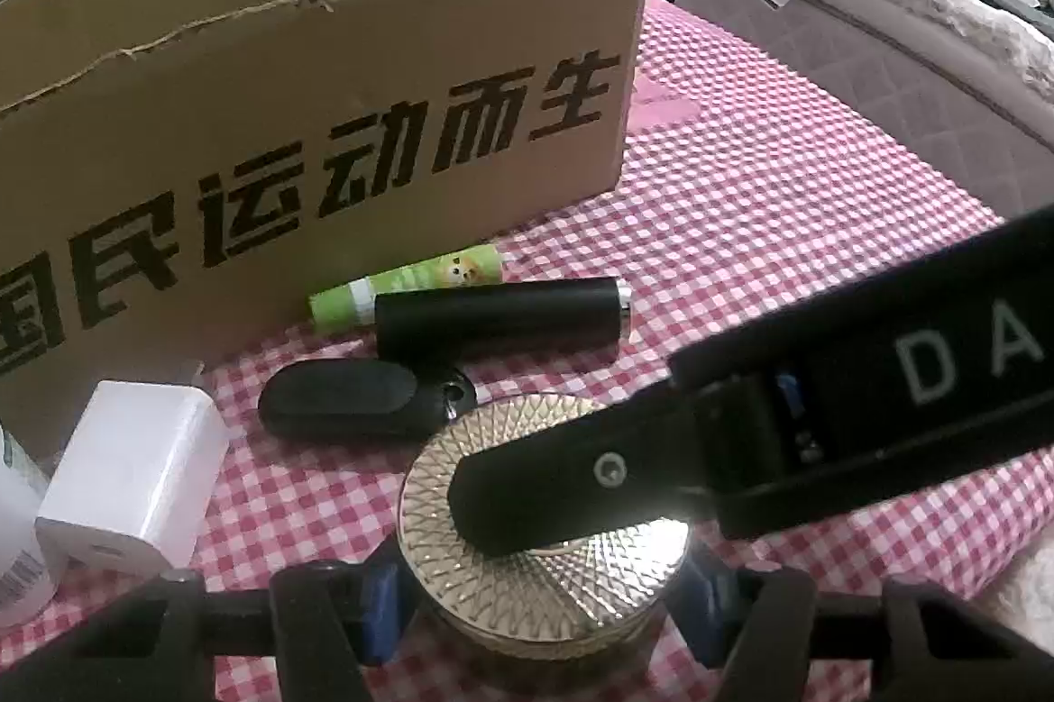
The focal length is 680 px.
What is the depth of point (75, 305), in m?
0.164
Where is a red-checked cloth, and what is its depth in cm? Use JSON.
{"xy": [806, 212], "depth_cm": 29.0}
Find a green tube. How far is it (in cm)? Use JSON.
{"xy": [408, 285], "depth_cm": 22.5}
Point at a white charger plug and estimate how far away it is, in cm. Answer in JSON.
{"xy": [130, 473], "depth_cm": 15.7}
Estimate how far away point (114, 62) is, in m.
0.129
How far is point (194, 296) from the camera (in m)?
0.193
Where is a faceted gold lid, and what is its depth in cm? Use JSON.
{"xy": [562, 573], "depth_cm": 11.8}
